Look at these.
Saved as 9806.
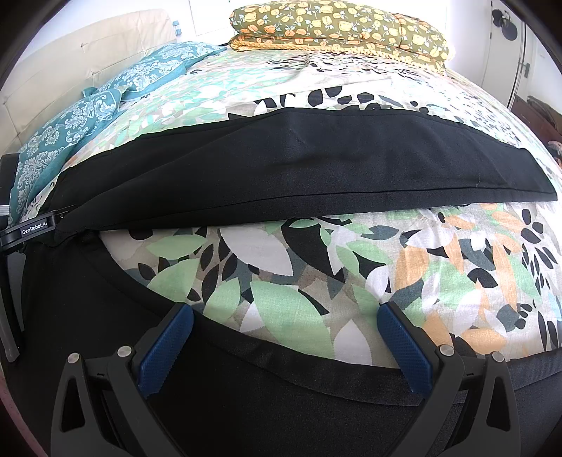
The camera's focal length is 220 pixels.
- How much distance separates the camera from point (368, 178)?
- 0.148 m.
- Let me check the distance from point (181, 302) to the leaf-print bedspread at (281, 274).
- 0.055 m.
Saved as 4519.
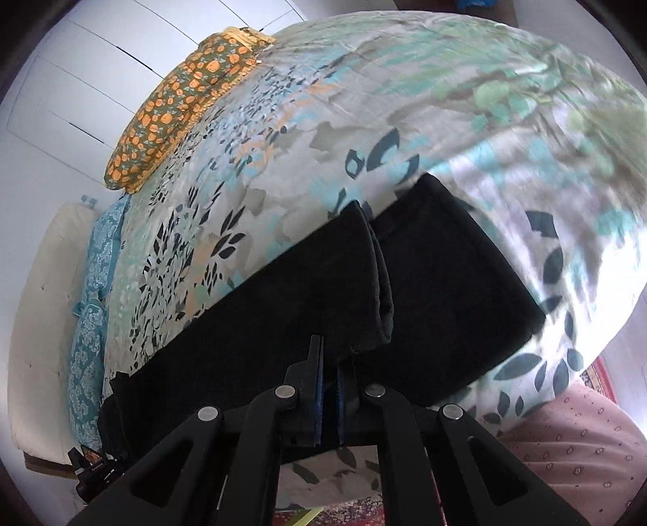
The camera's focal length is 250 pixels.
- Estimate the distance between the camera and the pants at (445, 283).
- 0.128 m.
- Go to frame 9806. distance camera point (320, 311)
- 0.101 m.
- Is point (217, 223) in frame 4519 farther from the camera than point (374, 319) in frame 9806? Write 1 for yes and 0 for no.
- 1
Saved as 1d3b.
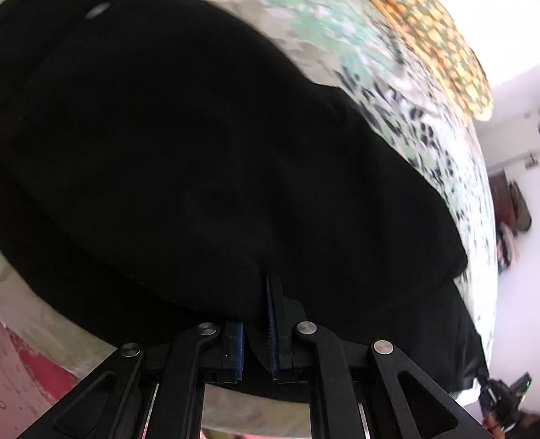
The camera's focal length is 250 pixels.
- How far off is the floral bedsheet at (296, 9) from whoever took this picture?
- 0.299 m.
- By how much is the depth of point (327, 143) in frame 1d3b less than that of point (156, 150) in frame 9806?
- 0.048 m.
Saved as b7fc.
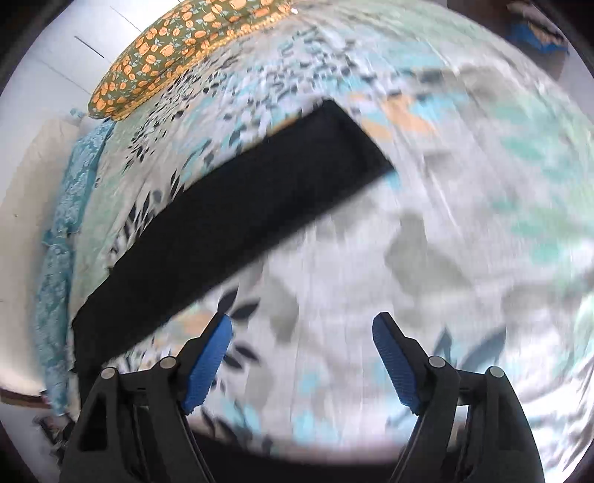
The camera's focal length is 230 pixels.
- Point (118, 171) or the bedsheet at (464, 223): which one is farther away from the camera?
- Point (118, 171).
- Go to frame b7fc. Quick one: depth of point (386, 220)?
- 0.185 m.
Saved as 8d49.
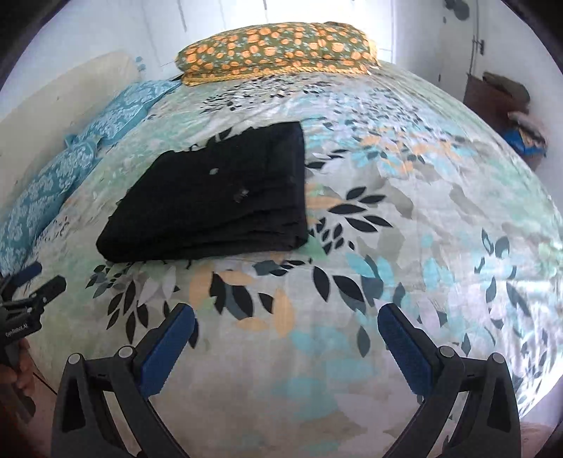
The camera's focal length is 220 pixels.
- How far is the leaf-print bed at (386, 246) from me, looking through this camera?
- 0.216 m.
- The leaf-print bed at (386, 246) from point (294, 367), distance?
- 0.154 m.
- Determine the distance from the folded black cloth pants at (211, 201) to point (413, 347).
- 0.223 m.
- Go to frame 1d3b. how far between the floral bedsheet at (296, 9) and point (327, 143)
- 0.324 m.
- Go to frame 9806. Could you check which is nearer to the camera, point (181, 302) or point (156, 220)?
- Point (181, 302).
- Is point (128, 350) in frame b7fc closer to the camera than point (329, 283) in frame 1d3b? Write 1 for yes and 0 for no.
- 0
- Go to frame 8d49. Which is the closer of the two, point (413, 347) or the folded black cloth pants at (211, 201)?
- Point (413, 347).
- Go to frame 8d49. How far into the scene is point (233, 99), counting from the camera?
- 0.576 m.
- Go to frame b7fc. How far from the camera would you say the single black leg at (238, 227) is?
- 0.246 m.
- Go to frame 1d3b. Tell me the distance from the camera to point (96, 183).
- 0.093 m.
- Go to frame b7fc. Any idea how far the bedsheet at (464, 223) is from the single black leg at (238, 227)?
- 0.226 m.
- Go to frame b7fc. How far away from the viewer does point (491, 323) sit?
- 0.125 m.
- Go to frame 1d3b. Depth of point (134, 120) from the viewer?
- 0.106 m.
